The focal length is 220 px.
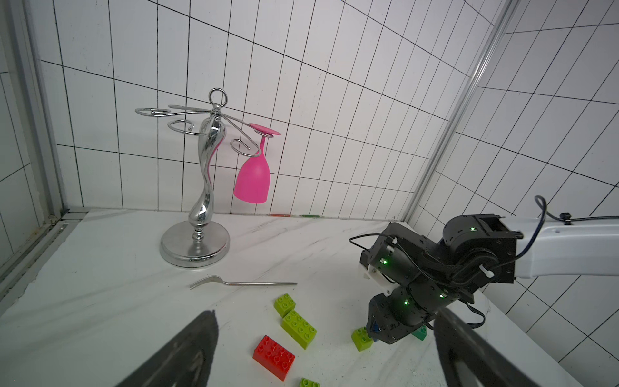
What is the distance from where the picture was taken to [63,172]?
507 millimetres

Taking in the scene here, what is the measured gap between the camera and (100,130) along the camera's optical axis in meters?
0.499

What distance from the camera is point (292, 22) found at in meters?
0.539

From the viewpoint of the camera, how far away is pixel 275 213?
31.07 inches

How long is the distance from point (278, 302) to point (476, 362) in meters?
0.428

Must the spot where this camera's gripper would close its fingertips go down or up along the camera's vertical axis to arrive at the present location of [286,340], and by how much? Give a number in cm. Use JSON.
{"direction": "down", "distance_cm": 20.3}

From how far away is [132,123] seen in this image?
1.686ft

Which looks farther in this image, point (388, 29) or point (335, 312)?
point (388, 29)

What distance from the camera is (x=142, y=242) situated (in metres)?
0.477

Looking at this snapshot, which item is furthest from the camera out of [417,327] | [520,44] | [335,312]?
[520,44]

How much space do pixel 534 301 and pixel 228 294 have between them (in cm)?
86.7

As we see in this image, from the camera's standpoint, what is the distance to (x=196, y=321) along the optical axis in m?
0.084

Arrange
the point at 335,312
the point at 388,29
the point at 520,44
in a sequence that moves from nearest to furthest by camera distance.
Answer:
the point at 335,312 < the point at 388,29 < the point at 520,44

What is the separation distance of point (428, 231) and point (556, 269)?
0.770 meters

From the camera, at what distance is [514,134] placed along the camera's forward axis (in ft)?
2.379

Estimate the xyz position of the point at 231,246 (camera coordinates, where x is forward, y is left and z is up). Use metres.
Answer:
(0.548, 0.224, -0.124)

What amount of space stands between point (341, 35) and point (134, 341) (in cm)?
75.1

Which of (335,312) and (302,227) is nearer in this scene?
(335,312)

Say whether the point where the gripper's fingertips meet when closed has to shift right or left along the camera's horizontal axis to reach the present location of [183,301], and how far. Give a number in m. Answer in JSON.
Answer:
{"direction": "left", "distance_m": 0.253}

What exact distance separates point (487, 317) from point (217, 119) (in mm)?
860

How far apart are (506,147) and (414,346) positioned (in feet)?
2.246

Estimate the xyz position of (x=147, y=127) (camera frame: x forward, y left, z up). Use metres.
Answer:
(0.528, 0.421, 0.154)

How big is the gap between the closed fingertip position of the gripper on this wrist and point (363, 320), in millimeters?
463

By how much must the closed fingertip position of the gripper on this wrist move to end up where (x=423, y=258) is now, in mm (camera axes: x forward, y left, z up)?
(191, -136, -28)

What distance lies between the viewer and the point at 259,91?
0.587m

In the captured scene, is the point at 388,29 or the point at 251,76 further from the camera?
the point at 388,29

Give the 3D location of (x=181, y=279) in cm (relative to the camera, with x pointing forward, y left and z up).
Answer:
(43.4, 27.8, -15.9)
